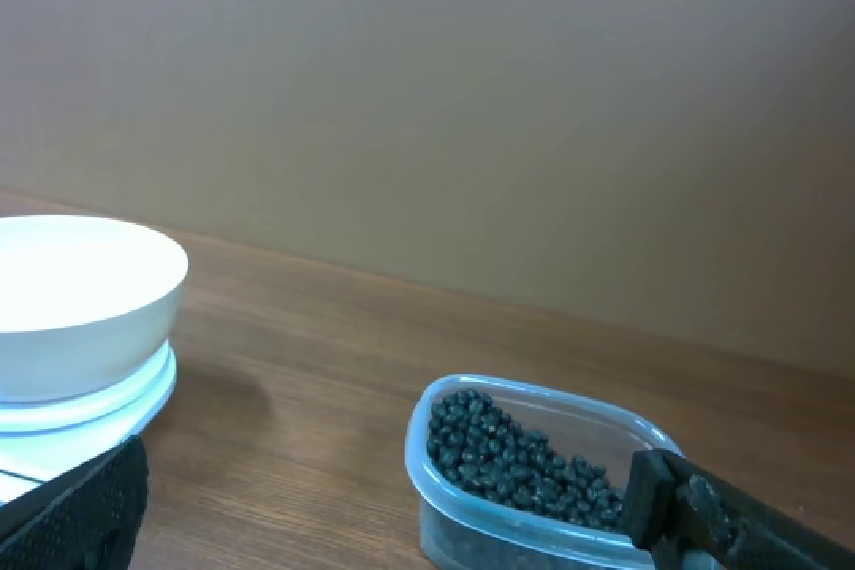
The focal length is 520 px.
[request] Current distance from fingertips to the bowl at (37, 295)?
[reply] around 0.387 metres
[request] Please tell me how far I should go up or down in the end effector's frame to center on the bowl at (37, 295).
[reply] down: 0.092 metres
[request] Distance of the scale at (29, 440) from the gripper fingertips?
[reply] around 0.293 metres
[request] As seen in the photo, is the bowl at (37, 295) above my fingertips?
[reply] yes
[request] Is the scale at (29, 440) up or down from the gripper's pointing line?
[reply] down
